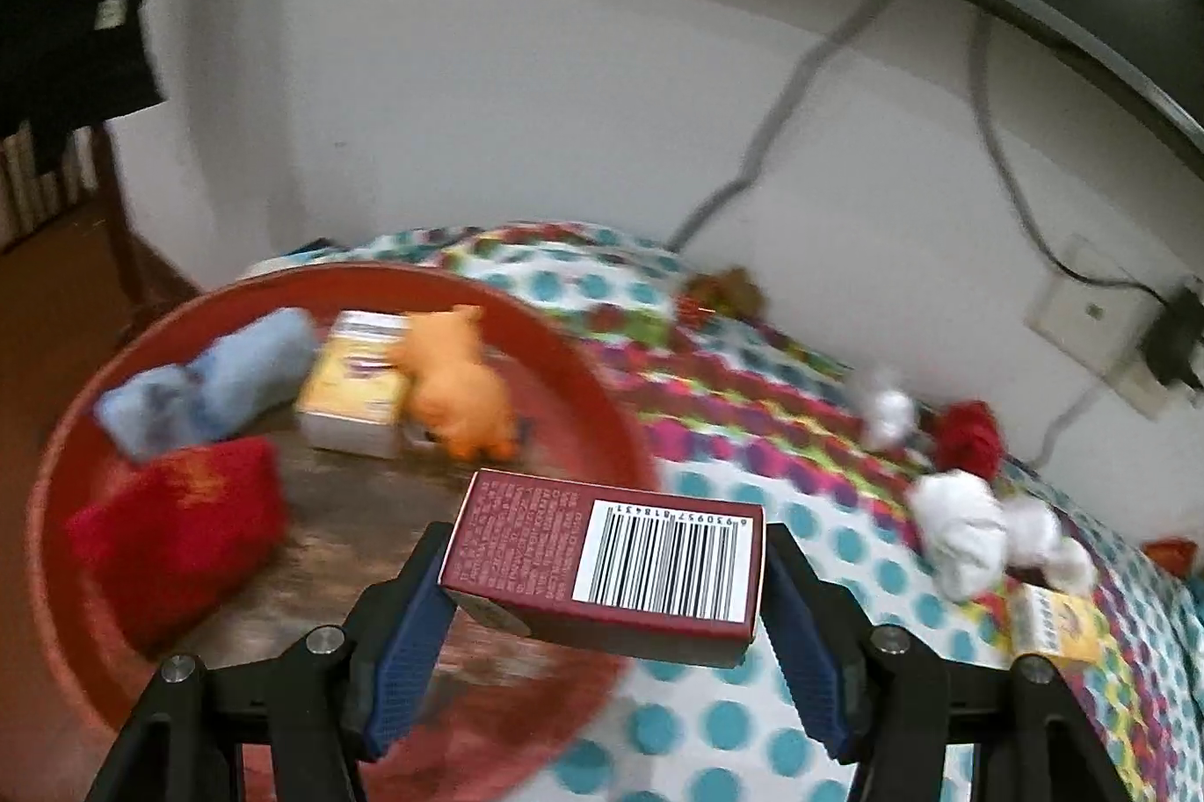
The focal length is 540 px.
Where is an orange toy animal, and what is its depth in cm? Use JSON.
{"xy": [460, 395], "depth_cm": 24.8}
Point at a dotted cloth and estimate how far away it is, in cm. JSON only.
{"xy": [697, 782], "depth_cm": 18.4}
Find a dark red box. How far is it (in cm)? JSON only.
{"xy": [609, 567], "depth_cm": 9.8}
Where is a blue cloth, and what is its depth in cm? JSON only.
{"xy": [205, 382], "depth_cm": 24.1}
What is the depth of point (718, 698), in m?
0.215
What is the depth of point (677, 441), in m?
0.328
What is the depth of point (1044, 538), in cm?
27.3
